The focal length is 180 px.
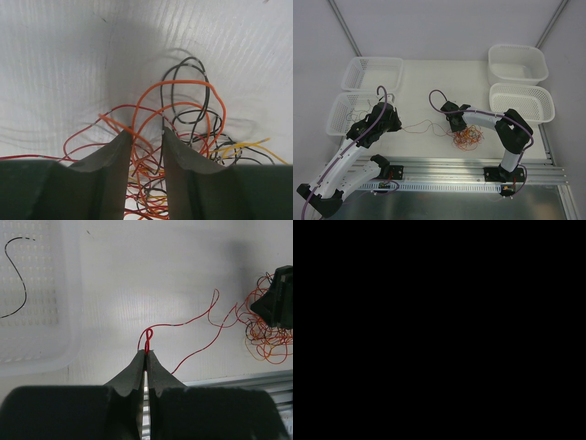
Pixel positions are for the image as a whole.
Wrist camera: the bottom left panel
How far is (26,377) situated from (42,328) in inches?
3.48

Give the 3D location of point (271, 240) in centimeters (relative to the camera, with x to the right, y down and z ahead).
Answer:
(27.2, -19.4, 35.6)

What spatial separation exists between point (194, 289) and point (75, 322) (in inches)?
8.71

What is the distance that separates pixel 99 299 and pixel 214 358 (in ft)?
0.829

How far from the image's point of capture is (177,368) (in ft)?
1.148

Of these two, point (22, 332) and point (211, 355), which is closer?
point (22, 332)

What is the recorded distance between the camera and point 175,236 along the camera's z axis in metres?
0.316

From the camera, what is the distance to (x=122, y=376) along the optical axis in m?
0.089

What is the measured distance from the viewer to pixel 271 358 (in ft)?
1.270

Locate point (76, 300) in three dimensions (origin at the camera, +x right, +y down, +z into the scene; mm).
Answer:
(-105, -57, 296)

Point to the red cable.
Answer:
(147, 340)

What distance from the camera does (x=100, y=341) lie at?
314mm

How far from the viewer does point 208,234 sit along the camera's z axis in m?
0.328

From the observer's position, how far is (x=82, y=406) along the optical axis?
0.031 meters

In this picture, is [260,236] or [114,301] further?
[260,236]

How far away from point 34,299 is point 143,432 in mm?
273

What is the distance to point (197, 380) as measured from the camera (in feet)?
1.188

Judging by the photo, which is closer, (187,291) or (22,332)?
(22,332)
